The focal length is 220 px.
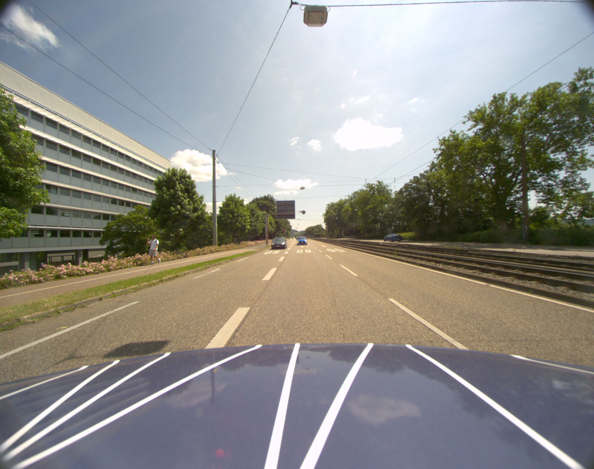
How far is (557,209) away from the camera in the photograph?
30015 millimetres

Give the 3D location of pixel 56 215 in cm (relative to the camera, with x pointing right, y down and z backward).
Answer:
(-3752, -288, -3390)

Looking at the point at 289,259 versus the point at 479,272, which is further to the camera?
the point at 289,259

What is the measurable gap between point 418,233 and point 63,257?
7885 cm

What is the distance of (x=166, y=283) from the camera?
849 centimetres

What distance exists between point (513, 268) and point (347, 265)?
6.97 meters

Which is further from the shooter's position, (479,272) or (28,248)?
(28,248)

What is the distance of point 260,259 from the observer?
15879 mm

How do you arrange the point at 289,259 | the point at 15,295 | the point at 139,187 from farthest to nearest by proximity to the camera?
the point at 139,187 > the point at 289,259 > the point at 15,295

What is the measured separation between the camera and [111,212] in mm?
43839

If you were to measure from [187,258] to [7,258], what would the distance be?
31512mm

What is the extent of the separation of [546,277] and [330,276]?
7.26 m

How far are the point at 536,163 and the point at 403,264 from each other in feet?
79.1

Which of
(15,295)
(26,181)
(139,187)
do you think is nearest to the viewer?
(15,295)

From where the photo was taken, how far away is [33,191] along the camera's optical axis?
8.18m

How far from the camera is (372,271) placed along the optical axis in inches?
390

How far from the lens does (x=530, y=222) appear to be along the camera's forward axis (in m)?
25.5

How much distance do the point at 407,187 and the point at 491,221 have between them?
1264 centimetres

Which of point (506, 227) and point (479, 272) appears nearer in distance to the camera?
point (479, 272)

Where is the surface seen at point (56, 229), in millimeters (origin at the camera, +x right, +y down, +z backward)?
(-37555, -724, -33952)

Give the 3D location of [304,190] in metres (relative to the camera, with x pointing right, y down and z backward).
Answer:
(1.08, -6.38, -31.59)

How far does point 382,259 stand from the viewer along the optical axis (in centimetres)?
1419

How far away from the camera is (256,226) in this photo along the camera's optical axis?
41.3 meters
